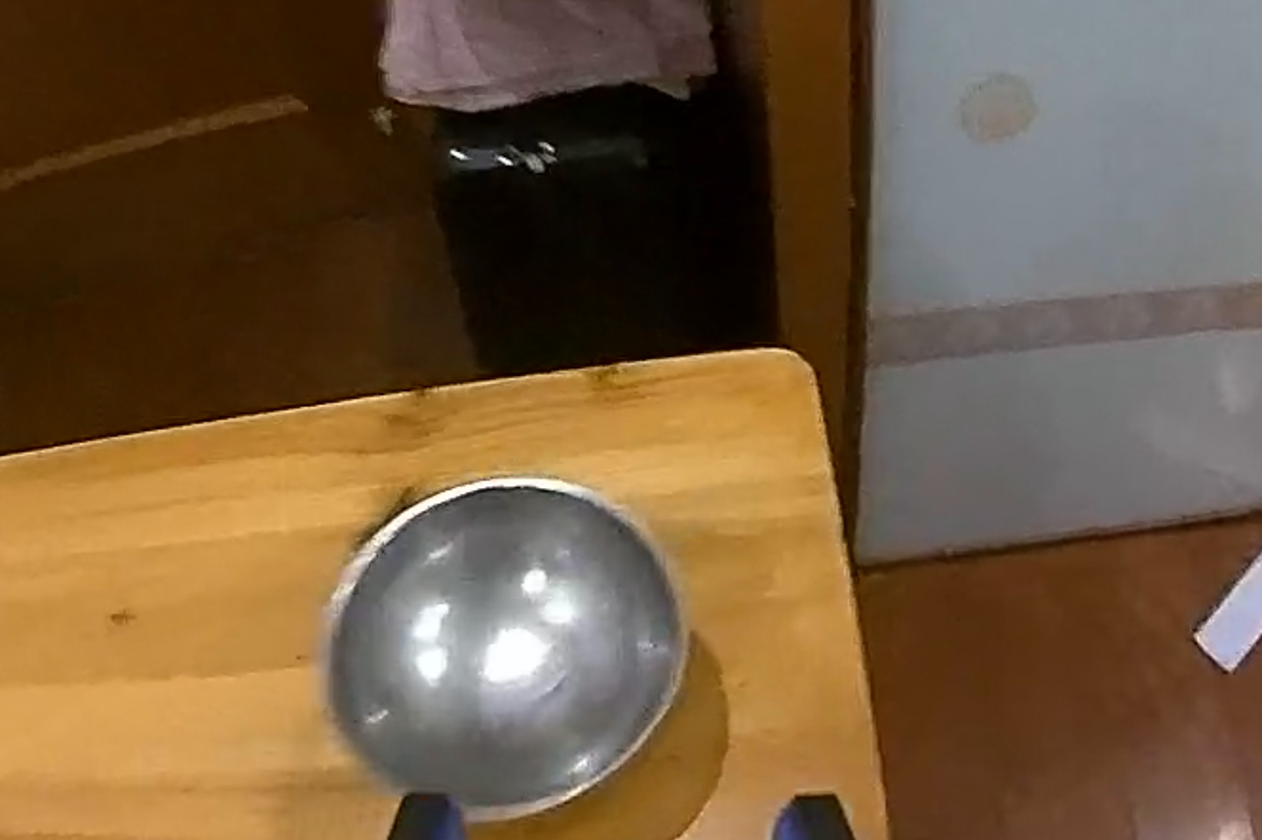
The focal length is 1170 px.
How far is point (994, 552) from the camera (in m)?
1.15
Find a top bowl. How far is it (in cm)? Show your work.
Pixel: (512, 626)
Edge pixels: (358, 753), (647, 536)
Apparent size = sqrt((647 - 358)**2 + (753 - 536)**2) = 361 px
True size ~ 11.0 cm
Depth = focal length * true size / apparent size = 1170 * 11.0 / 361 = 35.7 cm
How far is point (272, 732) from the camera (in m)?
0.40
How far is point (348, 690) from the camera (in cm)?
34.7
